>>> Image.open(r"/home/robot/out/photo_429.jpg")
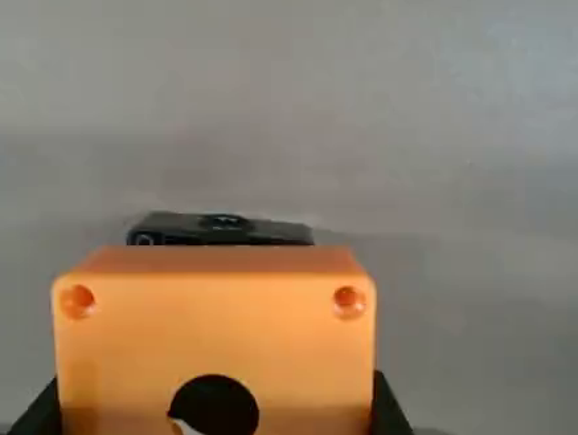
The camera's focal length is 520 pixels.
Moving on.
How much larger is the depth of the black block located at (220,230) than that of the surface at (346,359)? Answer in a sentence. The camera's distance to the black block located at (220,230) is greater than its distance to the surface at (346,359) by 7.1cm.
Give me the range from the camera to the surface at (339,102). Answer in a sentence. The distance between the camera and the surface at (339,102) comes out to 20.9cm.
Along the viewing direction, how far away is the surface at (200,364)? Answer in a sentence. The image puts the surface at (200,364) at a depth of 12.0cm.
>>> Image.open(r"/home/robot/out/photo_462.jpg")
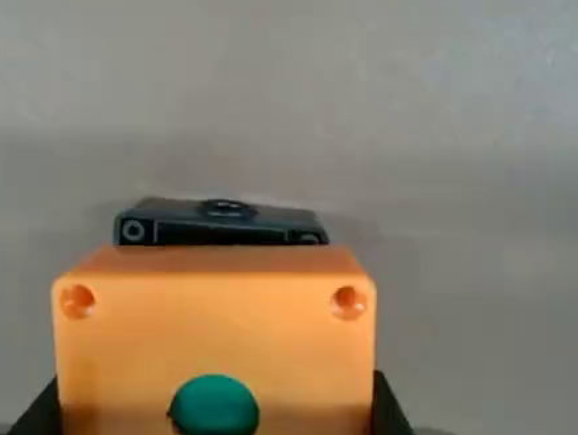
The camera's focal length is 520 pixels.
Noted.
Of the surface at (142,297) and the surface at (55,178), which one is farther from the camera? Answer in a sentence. Comparing how far the surface at (55,178) and the surface at (142,297) are from the camera, the farther is the surface at (55,178).
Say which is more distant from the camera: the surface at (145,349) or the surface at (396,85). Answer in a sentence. Depth comparison of the surface at (145,349) and the surface at (396,85): the farther is the surface at (396,85).
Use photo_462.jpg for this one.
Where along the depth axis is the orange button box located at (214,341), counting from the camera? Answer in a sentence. Looking through the camera, the orange button box located at (214,341) is about 12.1cm away.
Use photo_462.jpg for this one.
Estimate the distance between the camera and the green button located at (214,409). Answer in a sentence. From where the picture was taken, the green button located at (214,409) is about 12.4cm away.
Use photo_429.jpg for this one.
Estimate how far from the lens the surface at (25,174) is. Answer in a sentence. The z-distance from the camera to the surface at (25,174) is 20.8cm.
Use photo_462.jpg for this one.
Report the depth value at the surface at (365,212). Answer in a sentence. The surface at (365,212) appears at a camera distance of 19.8cm.
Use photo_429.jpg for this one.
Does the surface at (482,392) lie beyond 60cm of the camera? no
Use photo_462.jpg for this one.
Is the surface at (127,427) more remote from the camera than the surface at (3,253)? no
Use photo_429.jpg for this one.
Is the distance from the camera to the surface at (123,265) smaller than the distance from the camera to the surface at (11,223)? yes
